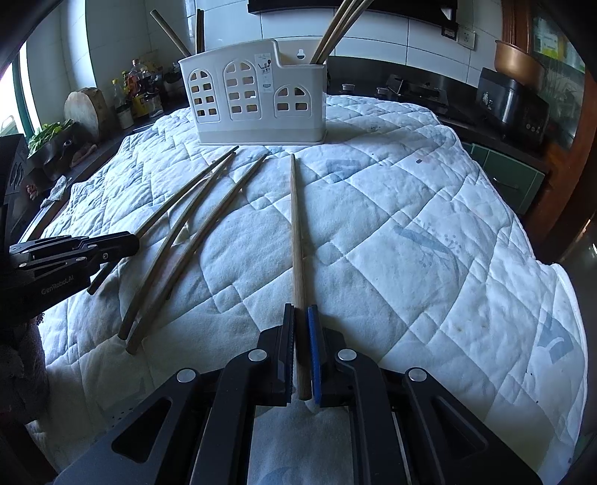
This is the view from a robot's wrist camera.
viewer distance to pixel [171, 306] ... 135 millimeters
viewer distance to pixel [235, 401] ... 56 millimeters
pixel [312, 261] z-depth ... 155 millimeters
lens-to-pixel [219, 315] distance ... 132 millimeters
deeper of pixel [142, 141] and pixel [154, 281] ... Pixel [142, 141]
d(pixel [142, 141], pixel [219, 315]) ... 486 millimeters
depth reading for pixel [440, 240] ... 160 millimeters
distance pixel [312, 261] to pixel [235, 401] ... 110 millimeters
